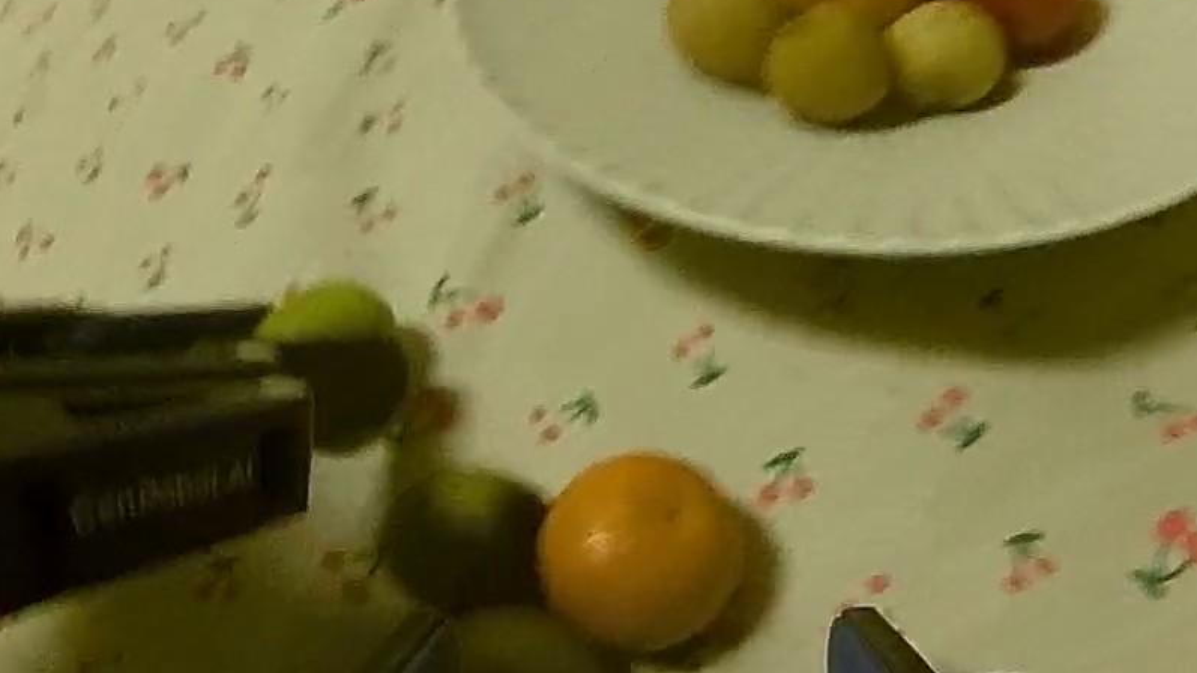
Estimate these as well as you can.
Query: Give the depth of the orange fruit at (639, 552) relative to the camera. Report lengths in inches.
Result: 7.2 inches
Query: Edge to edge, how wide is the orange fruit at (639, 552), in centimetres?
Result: 3.4 centimetres
